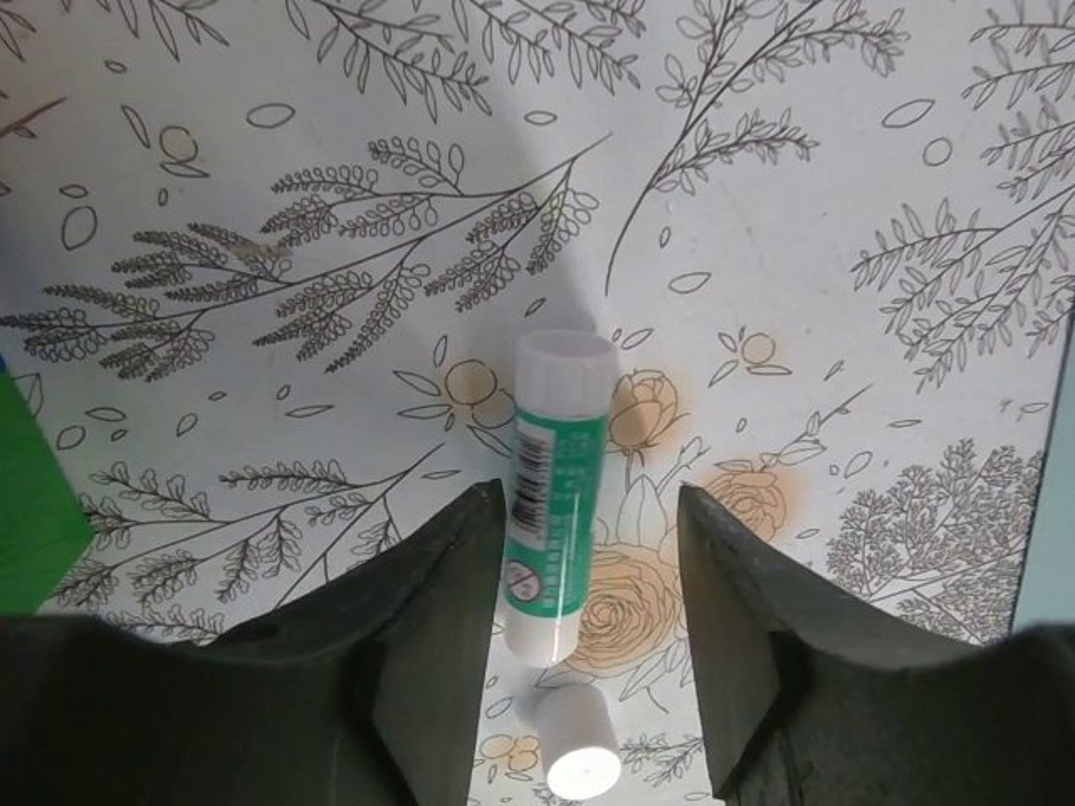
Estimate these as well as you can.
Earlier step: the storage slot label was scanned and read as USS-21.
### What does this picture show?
A green and white glue stick lies on a surface patterned with flowers and leafy branches, with a white cap-like cylinder near it and two dark gripper fingers reaching in.

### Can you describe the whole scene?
Two dark gripper fingers reach in from the bottom of the view toward a green and white tube on a white surface covered in line-drawn branches, leaves and orange-tinted flowers. A small white cylinder sits near the tube's lower end. A bright green area shows at the left edge and a pale blue-grey strip runs along the right edge.

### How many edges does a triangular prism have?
Nine edges

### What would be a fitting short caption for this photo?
Glue stick between gripper fingers

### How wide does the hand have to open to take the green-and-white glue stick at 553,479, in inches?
0.7 inches

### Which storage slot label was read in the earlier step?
The storage slot label was read as USS-21.

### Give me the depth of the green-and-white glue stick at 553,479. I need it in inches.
5.6 inches

